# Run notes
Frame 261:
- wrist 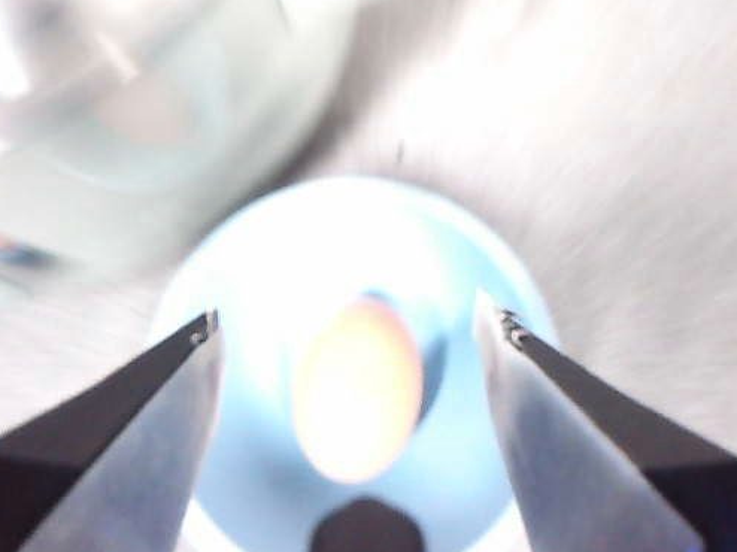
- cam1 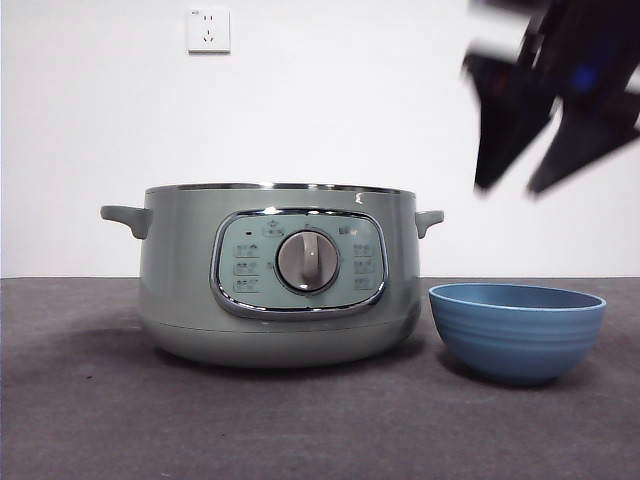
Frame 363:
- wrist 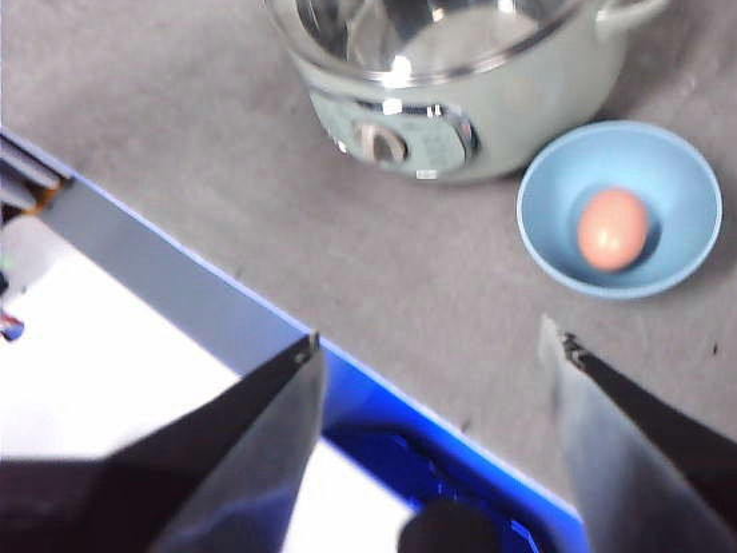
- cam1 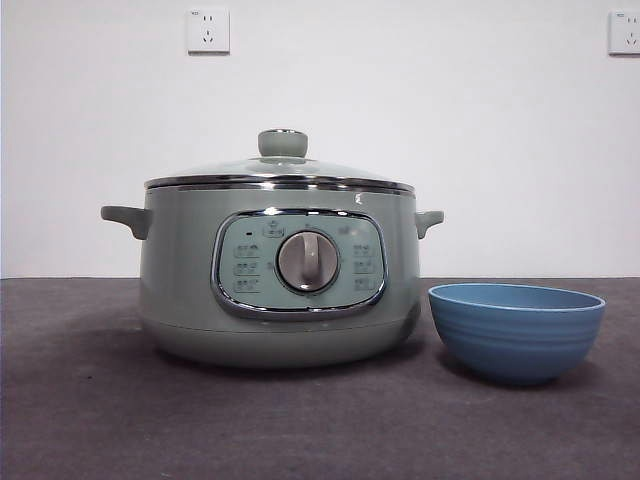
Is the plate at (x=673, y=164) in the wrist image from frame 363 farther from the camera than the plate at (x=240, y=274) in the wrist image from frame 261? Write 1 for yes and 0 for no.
1
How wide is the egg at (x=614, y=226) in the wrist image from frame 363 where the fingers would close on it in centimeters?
4.3
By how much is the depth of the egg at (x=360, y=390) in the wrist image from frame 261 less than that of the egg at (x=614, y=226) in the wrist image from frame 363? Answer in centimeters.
16.9
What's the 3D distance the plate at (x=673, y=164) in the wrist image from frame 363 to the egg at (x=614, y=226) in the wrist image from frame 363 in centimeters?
5.6
